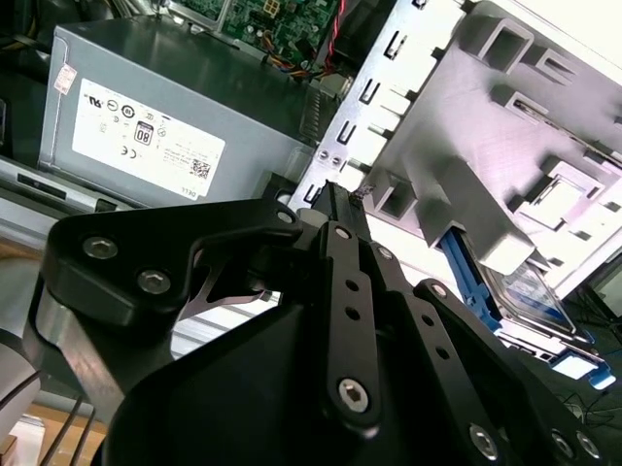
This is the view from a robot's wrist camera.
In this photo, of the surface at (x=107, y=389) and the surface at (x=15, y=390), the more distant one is the surface at (x=15, y=390).
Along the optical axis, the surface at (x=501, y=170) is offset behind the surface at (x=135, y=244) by 29.1 cm.
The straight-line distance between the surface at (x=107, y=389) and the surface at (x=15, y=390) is 44.9 cm.
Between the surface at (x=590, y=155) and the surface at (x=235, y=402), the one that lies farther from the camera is the surface at (x=590, y=155).
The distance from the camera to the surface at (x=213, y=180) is 21.8 cm.
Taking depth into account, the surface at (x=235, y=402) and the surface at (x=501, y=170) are 37.7 cm apart.
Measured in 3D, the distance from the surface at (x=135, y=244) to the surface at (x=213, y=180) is 14.4 cm.
